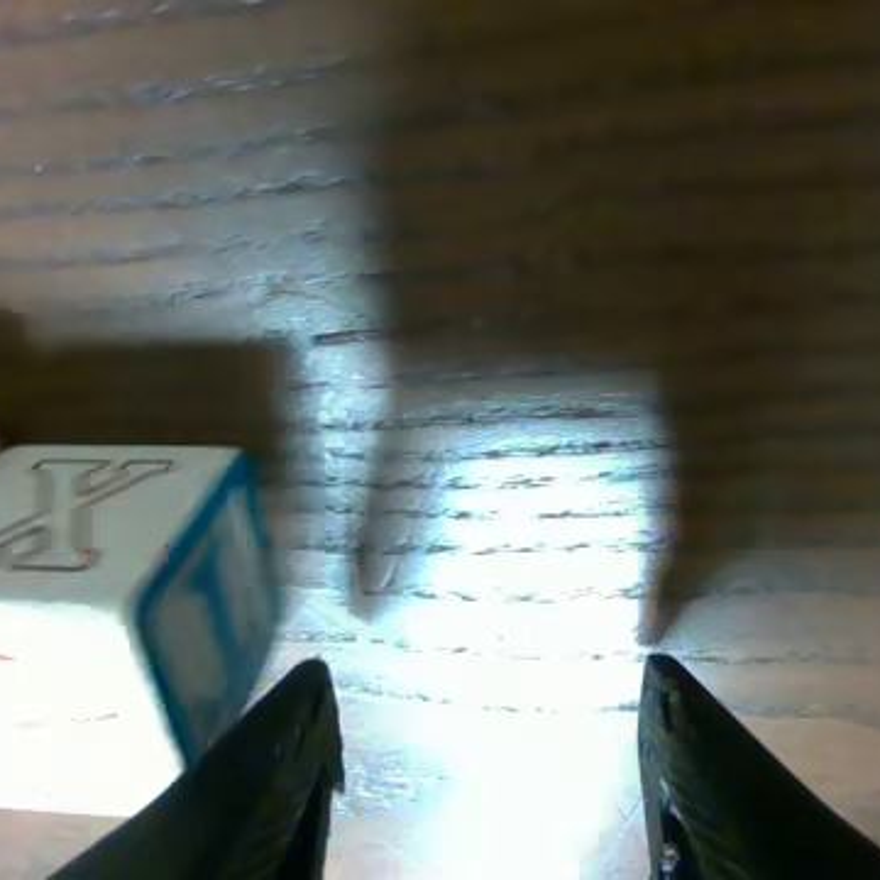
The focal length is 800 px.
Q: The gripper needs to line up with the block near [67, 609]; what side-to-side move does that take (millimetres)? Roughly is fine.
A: Roughly 36 mm to the left.
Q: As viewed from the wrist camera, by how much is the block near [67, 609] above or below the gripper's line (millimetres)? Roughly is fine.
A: Move 27 mm up.
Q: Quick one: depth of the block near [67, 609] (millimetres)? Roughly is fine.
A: Around 71 mm.
